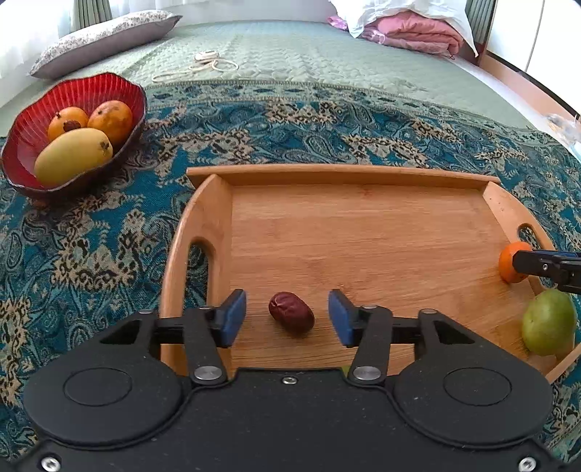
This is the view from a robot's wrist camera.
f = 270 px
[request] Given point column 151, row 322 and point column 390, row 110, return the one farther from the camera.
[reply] Point column 390, row 110 is further.
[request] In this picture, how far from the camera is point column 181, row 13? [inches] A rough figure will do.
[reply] The camera is 40 in from point column 181, row 13.
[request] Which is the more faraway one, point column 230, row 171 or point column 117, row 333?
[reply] It's point column 230, row 171.
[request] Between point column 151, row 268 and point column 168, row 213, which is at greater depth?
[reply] Looks like point column 168, row 213.
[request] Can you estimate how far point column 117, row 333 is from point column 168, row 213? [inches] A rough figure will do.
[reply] It's about 6 in.
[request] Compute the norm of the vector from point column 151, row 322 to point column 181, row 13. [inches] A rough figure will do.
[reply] My estimate is 62 in.
